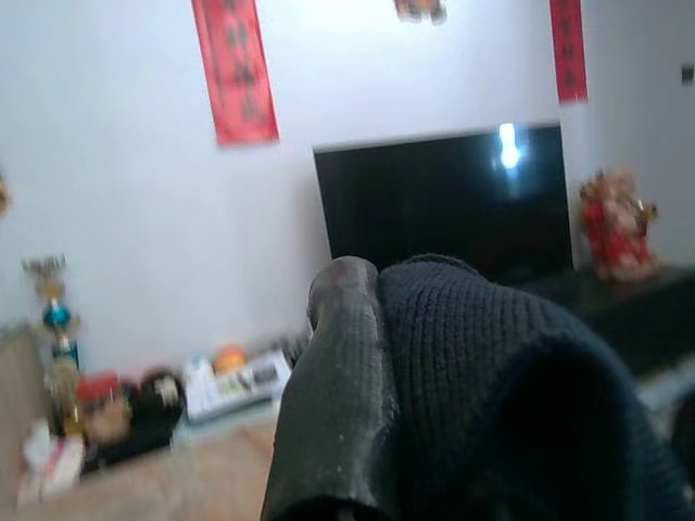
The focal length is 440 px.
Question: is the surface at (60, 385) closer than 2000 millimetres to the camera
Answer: yes

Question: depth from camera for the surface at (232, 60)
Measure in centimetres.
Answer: Approximately 123.8 centimetres.

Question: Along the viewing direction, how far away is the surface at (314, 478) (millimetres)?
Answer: That's 66 millimetres.

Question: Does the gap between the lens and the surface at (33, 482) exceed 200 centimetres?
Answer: no

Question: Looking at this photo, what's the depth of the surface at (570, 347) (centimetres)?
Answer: Approximately 8.8 centimetres.

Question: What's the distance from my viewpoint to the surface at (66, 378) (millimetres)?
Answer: I'd estimate 1043 millimetres.

